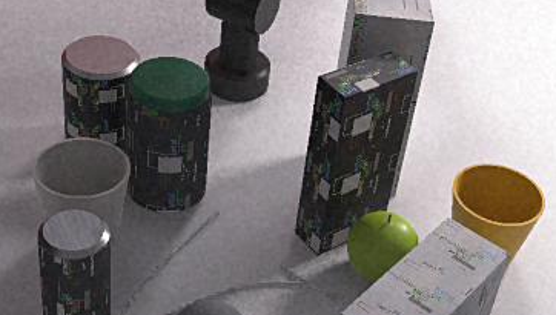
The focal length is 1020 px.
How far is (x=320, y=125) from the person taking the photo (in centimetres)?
90.6

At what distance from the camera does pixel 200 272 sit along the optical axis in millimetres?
949

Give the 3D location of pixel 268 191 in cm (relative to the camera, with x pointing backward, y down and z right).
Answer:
(-104.8, 3.5, -1.0)

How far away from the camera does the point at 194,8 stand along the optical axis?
4.291 feet

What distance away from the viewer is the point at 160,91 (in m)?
0.93

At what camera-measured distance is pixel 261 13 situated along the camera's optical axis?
1096mm

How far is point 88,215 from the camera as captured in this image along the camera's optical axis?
80.0 centimetres

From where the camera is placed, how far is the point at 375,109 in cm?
90.0

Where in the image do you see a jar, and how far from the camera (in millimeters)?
[168,134], 939 millimeters

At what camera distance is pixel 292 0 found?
4.427 feet

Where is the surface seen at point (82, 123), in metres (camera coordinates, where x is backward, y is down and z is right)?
(-1.024, -0.033, -0.191)
